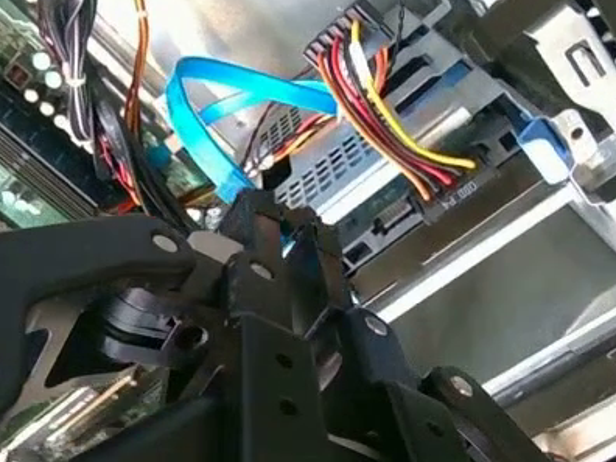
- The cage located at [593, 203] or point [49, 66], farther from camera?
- point [49, 66]
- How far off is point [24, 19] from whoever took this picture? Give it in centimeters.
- about 28.5 centimeters
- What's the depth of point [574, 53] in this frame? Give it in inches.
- about 6.2 inches
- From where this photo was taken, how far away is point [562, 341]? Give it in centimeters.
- about 20.6 centimeters
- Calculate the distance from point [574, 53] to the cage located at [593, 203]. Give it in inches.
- about 2.1 inches
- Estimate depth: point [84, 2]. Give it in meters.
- about 0.219 meters
